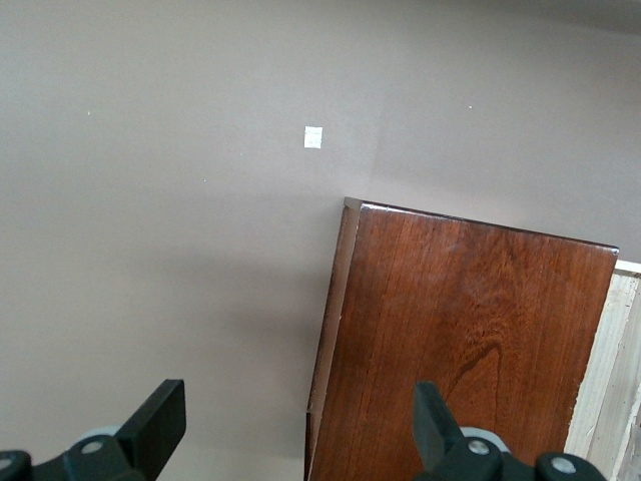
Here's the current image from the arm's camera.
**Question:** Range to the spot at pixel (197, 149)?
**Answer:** Approximately 551 mm.

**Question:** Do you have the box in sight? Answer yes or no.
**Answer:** Yes.

